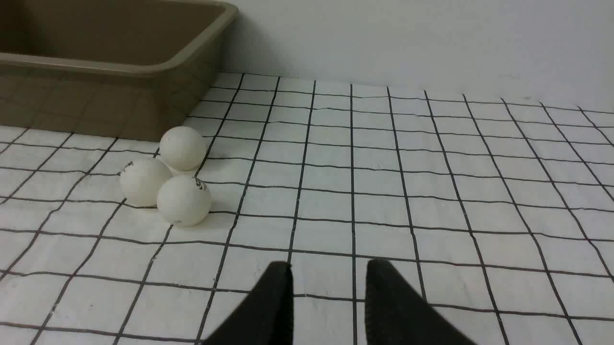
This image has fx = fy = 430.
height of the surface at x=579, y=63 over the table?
5.6 cm.
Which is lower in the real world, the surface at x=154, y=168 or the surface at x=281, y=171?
The surface at x=281, y=171.
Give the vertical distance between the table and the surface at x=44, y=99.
4.2 cm.
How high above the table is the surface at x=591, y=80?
3.6 cm.
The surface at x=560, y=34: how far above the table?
8.7 cm.
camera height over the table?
24.1 cm.
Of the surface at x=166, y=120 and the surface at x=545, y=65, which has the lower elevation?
The surface at x=166, y=120.
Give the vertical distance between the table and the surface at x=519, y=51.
6.3 cm.
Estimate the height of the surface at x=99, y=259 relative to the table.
0.0 cm.
